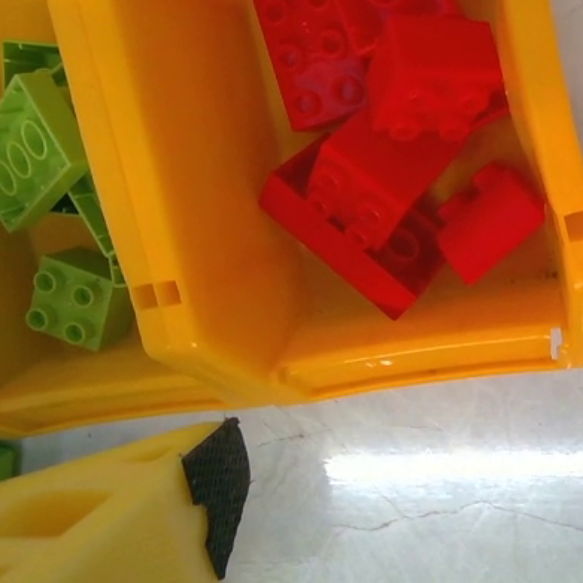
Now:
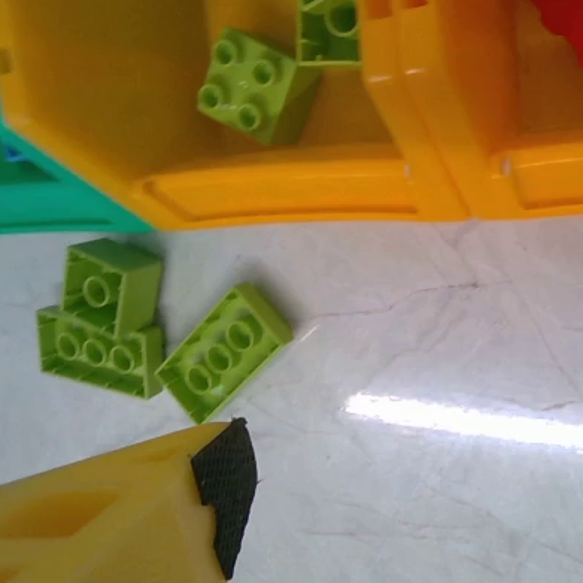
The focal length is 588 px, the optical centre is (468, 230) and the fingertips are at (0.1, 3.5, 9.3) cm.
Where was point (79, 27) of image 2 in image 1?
out of view
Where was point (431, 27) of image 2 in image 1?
[186, 317]
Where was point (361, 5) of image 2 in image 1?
[135, 298]
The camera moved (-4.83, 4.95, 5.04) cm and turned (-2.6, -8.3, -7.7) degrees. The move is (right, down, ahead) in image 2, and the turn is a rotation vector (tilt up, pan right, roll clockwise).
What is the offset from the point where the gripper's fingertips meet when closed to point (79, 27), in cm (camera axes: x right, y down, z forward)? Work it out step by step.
In image 1: out of view, so can't triangulate
Depth by eye: about 17.2 cm
Right of the camera = (x - centre x) * depth / focal length = (79 - 468) * 17.2 / 588 = -11.4 cm
Down from the camera = (y - centre y) * depth / focal length = (27 - 230) * 17.2 / 588 = -5.9 cm
From the fingertips = (right, down, depth) - fingertips = (-11.4, -5.9, 17.2) - (0.1, 3.5, 9.3) = (-11.5, -9.4, 7.9) cm
Between the fingers? no
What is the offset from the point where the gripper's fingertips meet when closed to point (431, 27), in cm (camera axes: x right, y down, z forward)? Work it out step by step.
In image 1: (186, 317)
Lens distortion: small
Without the rotation = (186, 317) rotated by (2.6, 8.3, 7.7) degrees = (279, 255)
Parallax in y = 255 - 27 = 228 px
Pixels from centre = 255 - 230 = 25 px
Depth = (focal length * move down - pixels from centre * move ahead) / parallax = (588 * 4.95 - 25 * 5.04) / 228 = (2910.6 - 126) / 228 = 2784.6 / 228 = 12.2 cm
Right of the camera = (x - centre x) * depth / focal length = (431 - 468) * 12.2 / 588 = -0.8 cm
Down from the camera = (y - centre y) * depth / focal length = (27 - 230) * 12.2 / 588 = -4.2 cm
From the fingertips = (right, down, depth) - fingertips = (-0.8, -4.2, 12.2) - (0.1, 3.5, 9.3) = (-0.9, -7.7, 2.9) cm
Between the fingers? no
